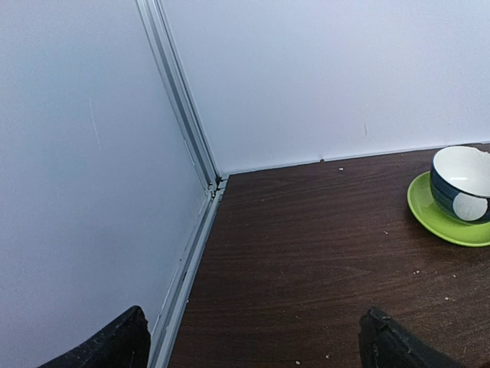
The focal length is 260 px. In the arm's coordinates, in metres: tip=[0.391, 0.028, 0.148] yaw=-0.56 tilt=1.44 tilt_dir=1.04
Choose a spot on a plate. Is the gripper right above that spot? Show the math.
Plate: at (455, 231)
Spot straight below the gripper: below the picture
Gap right in the picture ≈ 0.213 m
Gap up in the picture ≈ 0.125 m
Picture right, in the arm's axes = (cos(yaw), sin(yaw)) = (cos(-0.56), sin(-0.56)) = (0.847, -0.531)
Picture up, in the arm's axes = (-sin(yaw), cos(yaw)) = (0.531, 0.847)
Move = gap right × picture right + gap up × picture up = 0.213 × (0.847, -0.531) + 0.125 × (0.531, 0.847) = (0.247, -0.007) m
New position = tip + move = (0.391, 0.028) + (0.247, -0.007) = (0.638, 0.021) m
Distance to move = √(0.247² + (-0.007)²) = 0.247 m
Lined up (within 0.02 m)? 0.247 ≥ 0.02, so no
